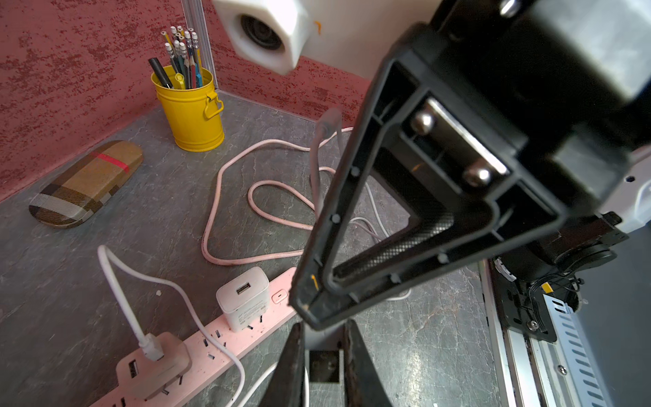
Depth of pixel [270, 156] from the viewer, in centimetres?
It's 47.3 centimetres away.
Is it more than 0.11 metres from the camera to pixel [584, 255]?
yep
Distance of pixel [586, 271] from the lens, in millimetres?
403 millimetres, roughly.
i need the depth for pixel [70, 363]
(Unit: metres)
0.231 metres.
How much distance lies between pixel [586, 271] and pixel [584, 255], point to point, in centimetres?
Straight line: 21.0 centimetres.
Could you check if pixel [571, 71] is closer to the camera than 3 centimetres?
nope
